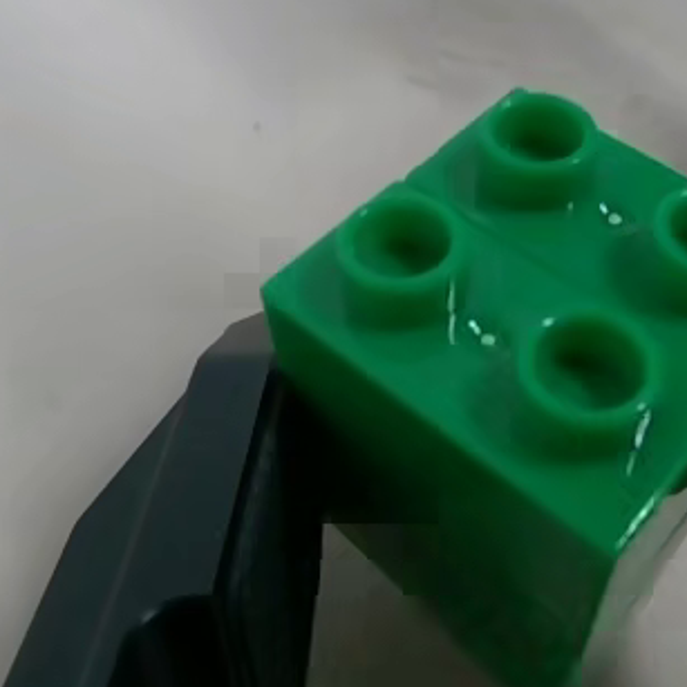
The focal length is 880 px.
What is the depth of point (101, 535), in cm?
6.3
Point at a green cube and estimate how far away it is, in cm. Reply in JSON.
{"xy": [540, 339], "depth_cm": 6.8}
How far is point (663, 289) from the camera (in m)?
0.074
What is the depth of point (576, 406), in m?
0.068
